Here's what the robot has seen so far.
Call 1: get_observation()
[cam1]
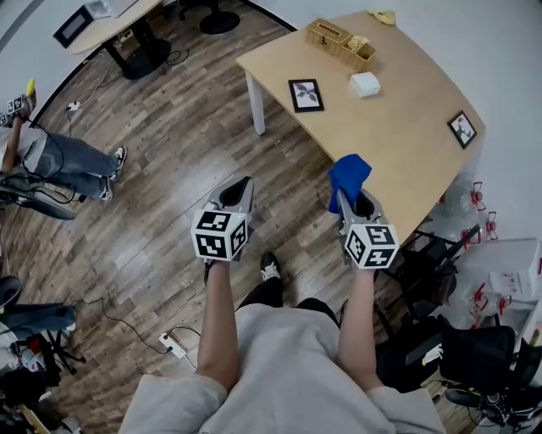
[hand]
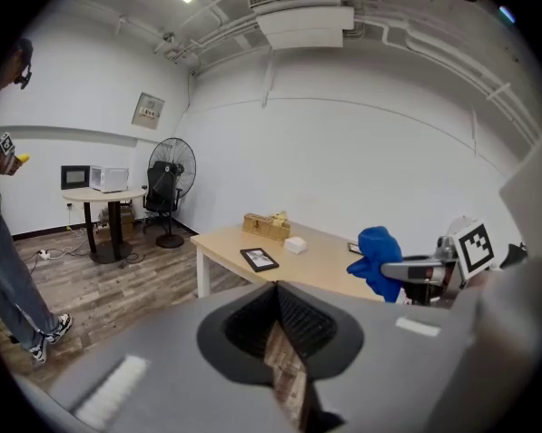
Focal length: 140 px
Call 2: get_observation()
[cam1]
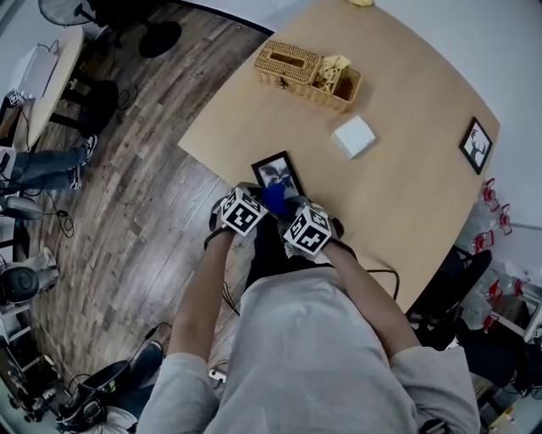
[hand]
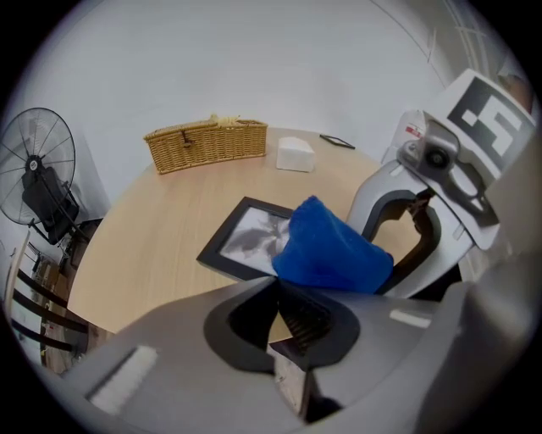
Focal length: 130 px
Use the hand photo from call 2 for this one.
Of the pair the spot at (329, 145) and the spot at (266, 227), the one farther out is the spot at (329, 145).
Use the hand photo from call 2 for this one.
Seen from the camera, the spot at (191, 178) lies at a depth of 0.25m.
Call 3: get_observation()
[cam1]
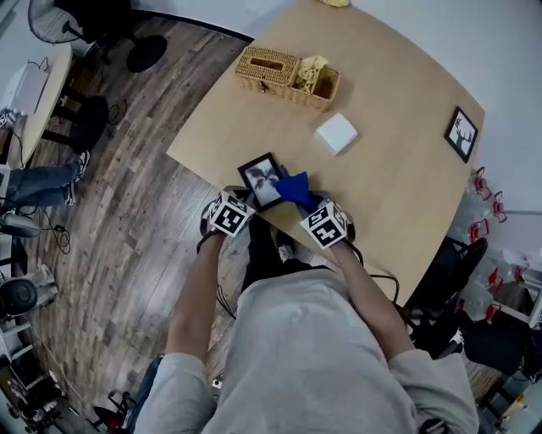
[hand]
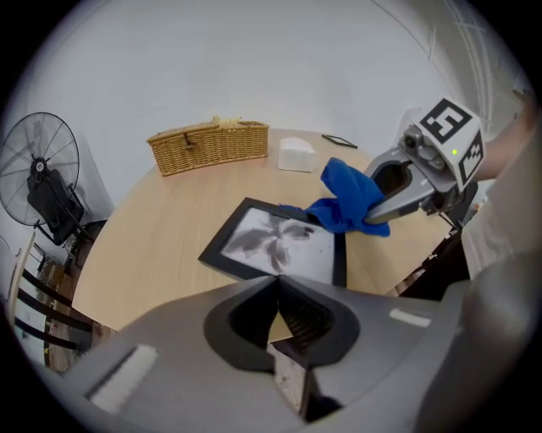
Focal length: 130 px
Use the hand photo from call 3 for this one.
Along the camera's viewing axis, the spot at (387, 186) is 0.16m out.
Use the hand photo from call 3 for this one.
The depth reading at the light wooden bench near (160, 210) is 0.18m.
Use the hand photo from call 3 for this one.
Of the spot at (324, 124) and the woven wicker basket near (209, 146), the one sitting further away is the spot at (324, 124).
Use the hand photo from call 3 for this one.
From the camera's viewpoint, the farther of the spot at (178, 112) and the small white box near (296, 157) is the spot at (178, 112).
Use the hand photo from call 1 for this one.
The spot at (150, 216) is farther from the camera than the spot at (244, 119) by 0.47m.
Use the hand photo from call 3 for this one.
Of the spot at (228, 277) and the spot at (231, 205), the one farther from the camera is the spot at (231, 205).
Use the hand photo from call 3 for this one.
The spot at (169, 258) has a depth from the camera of 0.13m.
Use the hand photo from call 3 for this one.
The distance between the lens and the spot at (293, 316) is 0.08m.
